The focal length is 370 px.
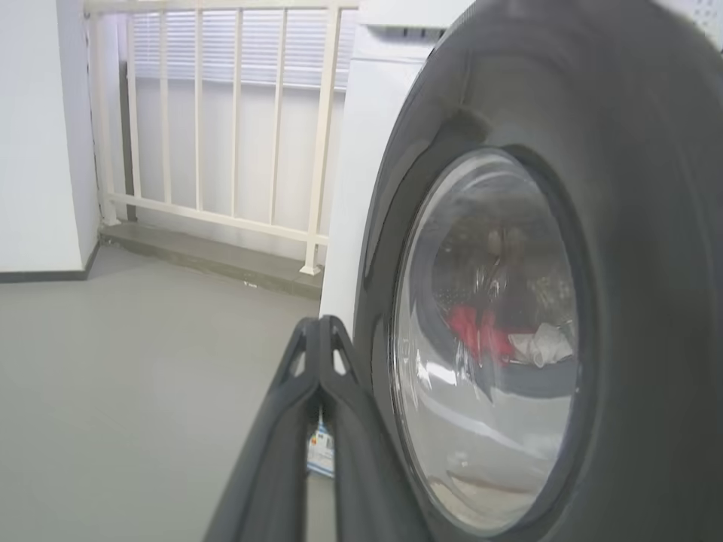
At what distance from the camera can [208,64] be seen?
115.7 cm

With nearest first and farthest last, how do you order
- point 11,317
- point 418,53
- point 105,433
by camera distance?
1. point 418,53
2. point 105,433
3. point 11,317

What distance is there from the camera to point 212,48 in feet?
3.73

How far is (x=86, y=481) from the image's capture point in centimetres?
61.8

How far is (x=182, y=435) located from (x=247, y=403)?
152 mm

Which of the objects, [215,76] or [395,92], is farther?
[215,76]

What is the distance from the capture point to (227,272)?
4.411ft

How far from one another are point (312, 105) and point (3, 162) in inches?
39.36

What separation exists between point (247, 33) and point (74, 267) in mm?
995

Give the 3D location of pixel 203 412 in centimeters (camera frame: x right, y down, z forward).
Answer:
(-36.0, 32.2, 81.6)

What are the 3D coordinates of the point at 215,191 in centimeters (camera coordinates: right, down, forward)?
(-54.6, -29.5, 132.2)

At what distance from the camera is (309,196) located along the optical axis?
1.25 meters

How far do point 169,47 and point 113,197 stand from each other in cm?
61.5

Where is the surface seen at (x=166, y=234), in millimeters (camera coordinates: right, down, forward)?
(-816, -151, 1466)

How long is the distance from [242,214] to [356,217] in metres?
0.93

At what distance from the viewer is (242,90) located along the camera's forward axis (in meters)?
1.17

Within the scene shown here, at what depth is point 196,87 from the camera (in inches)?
46.65

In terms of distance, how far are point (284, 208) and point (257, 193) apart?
0.11m

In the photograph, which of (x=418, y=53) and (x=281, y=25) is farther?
(x=281, y=25)

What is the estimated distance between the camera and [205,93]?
47.13 inches

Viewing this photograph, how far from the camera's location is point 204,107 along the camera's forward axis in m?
1.21

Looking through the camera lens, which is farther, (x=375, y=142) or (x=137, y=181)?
(x=137, y=181)

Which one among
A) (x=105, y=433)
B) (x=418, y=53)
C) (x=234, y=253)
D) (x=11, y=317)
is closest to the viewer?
(x=418, y=53)
